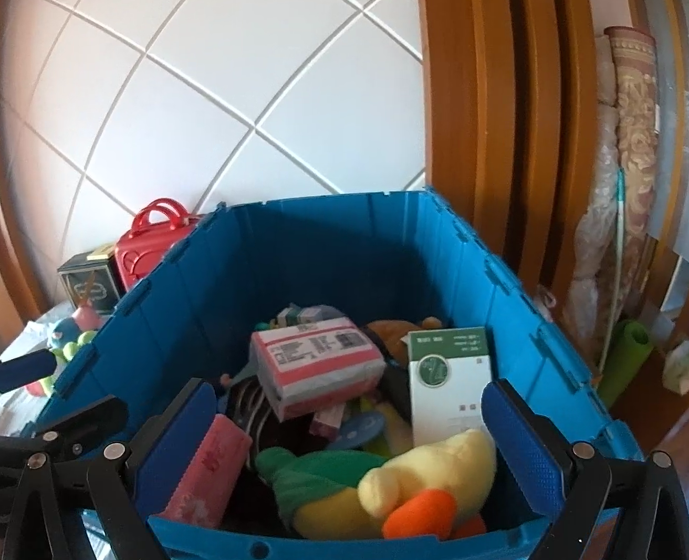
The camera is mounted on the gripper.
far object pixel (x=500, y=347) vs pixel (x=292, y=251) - Pixel (x=292, y=251).
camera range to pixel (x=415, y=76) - 680 mm.
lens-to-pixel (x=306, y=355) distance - 288 mm.
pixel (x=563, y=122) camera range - 616 mm.
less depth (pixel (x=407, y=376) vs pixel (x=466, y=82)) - Pixel (x=407, y=376).
